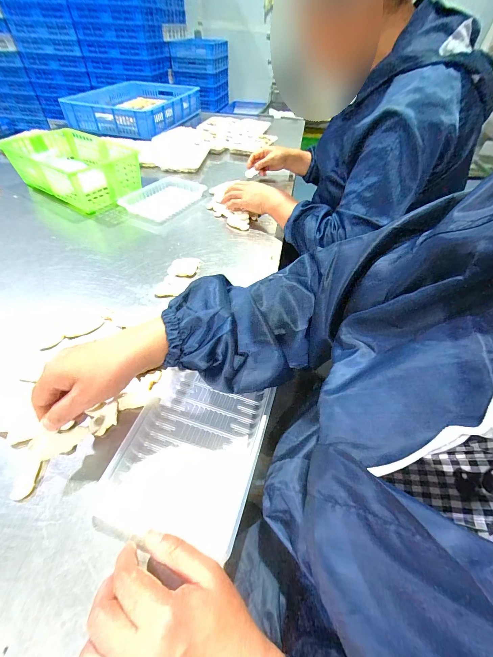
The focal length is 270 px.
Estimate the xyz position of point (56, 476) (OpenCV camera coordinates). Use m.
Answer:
(-0.209, 0.163, 0.296)

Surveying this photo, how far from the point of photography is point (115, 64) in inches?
74.73

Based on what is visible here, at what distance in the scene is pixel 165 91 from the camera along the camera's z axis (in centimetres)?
128.9

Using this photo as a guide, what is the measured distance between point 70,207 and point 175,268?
1.285ft

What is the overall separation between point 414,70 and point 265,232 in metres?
0.375

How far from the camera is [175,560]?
0.222m

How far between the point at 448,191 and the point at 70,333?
0.769 meters

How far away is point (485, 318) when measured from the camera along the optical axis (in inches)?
6.24

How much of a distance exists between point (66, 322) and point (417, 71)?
718 mm

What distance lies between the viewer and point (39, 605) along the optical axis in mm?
237

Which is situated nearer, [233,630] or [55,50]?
[233,630]

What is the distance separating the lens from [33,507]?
0.279m

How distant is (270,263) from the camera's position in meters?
0.583

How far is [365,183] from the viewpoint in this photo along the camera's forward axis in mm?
500

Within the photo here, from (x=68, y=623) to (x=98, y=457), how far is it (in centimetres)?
13.2

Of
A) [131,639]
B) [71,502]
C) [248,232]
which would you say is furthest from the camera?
[248,232]

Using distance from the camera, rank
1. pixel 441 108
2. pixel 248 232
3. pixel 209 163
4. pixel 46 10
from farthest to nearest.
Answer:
1. pixel 46 10
2. pixel 209 163
3. pixel 248 232
4. pixel 441 108

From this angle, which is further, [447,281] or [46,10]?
[46,10]

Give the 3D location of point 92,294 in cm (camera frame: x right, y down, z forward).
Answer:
(-27.6, -6.1, 48.0)

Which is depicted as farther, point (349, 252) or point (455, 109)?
point (455, 109)

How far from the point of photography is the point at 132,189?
0.763 m

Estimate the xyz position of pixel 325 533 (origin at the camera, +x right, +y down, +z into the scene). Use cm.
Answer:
(4.9, 12.8, 16.8)

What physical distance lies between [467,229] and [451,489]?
15.4 cm
